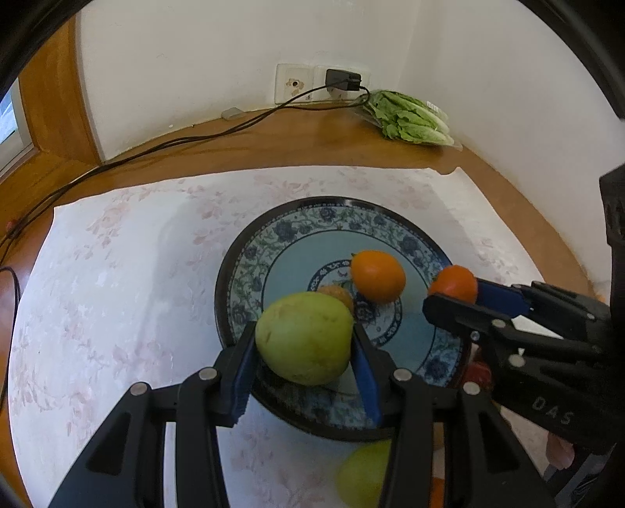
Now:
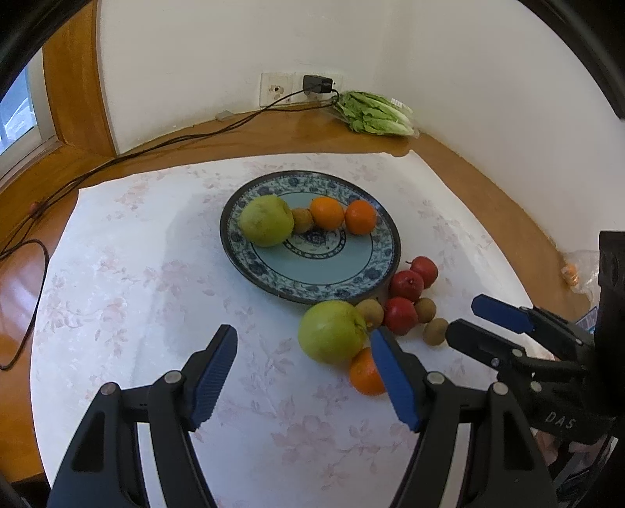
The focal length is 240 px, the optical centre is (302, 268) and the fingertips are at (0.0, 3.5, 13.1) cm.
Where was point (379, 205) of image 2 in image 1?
[437, 247]
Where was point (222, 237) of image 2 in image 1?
[217, 310]
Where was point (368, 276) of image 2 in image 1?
[431, 373]
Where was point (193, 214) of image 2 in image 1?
[180, 261]
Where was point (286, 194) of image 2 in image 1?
[317, 233]
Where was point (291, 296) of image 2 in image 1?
[329, 425]
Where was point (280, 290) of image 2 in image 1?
[311, 416]
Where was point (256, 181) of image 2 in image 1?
[274, 214]
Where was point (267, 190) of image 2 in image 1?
[289, 228]
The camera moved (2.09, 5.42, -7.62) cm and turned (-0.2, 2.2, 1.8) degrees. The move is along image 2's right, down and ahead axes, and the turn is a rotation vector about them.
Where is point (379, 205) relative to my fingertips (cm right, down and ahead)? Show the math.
Match in image 1: (437, 247)
Lens distortion: too large to triangulate
Estimated depth ≈ 25.2 cm
Right of the camera ≈ 8.7 cm
Down from the camera ≈ -7.0 cm
From the fingertips = (right, down, depth) - fingertips = (8.7, -7.0, 25.2) - (0.0, 3.5, 13.1) = (8.7, -10.5, 12.1) cm
If I closed now, would that point be between the fingertips? no
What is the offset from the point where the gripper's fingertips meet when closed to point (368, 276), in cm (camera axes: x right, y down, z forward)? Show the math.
Match in image 1: (431, 373)
Lens distortion: too large to triangulate
Estimated depth ≈ 20.4 cm
Right of the camera ≈ 5.8 cm
Down from the camera ≈ 0.8 cm
From the fingertips = (right, down, depth) - fingertips = (5.8, 0.8, 20.4) - (0.0, 3.5, 13.1) = (5.8, -2.7, 7.3) cm
If I closed now, would that point be between the fingertips? no
